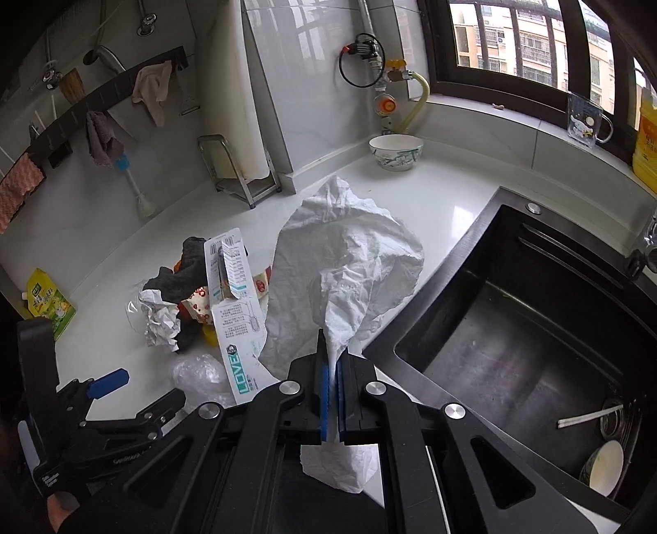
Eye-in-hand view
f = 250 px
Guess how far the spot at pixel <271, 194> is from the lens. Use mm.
around 516 millimetres
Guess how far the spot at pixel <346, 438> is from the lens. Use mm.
around 65 millimetres
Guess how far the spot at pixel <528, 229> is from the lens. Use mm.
around 352 millimetres
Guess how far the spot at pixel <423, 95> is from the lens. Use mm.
around 404 millimetres
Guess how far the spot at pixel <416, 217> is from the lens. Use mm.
around 375 millimetres
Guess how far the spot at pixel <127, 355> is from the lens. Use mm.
around 291 millimetres
